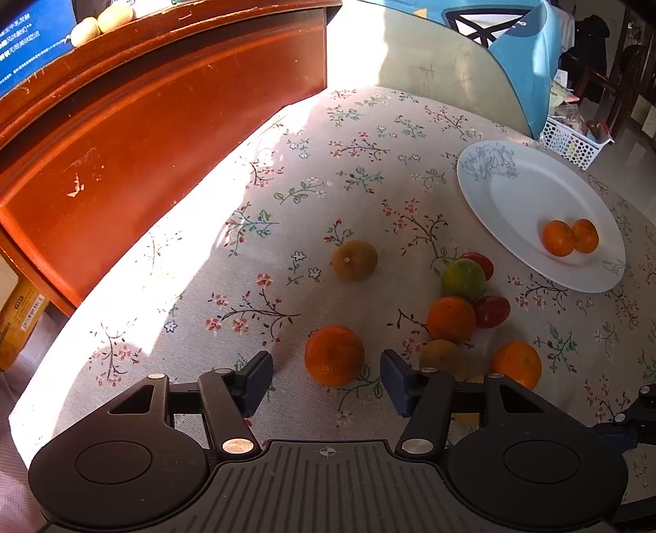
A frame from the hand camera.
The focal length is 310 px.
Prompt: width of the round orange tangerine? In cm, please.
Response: ~3.1 cm.

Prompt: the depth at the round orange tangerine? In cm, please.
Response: ~14.9 cm.

